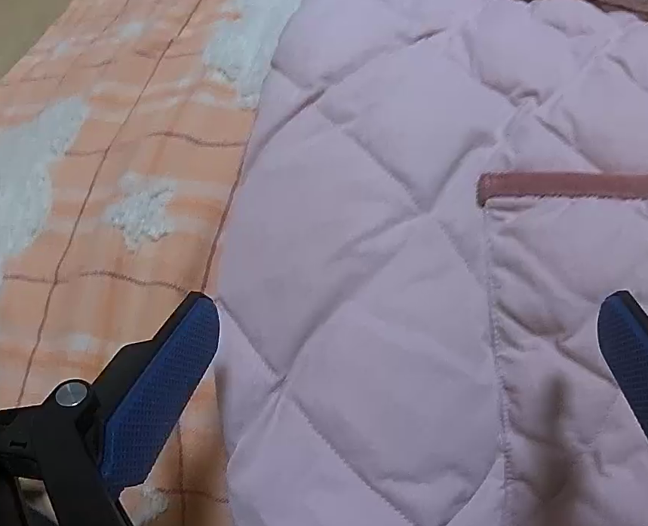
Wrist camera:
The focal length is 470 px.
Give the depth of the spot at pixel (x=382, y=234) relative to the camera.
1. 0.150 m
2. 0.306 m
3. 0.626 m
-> 1
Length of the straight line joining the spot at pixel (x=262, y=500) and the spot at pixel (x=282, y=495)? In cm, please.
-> 0.6 cm
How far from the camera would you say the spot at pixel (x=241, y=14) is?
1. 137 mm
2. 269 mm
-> 2
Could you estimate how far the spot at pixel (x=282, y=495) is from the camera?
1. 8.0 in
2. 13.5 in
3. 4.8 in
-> 3
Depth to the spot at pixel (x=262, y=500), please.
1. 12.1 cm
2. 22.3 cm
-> 1
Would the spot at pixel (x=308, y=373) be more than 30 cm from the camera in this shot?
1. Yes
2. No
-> 2
